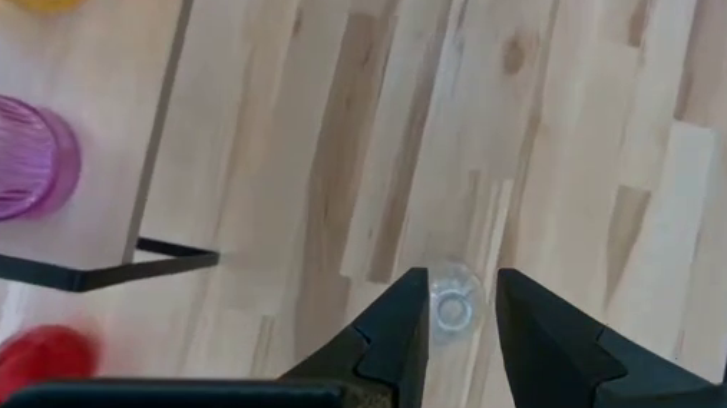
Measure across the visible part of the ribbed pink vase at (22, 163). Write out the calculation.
Physical size ≈ 5.7 cm
Edges: (22, 102), (22, 216)
Apparent size = 216 - 102 = 114 px
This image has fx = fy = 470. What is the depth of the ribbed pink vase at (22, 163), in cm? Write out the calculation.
Distance = focal length × physical size / apparent size = 470 × 5.7 / 114 = 23.5 cm
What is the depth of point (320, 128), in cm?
40.5
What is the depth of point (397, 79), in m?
0.41
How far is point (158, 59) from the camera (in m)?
0.26
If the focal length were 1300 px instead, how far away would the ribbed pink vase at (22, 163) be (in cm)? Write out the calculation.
Distance = focal length × physical size / apparent size = 1300 × 5.7 / 114 = 65.0 cm
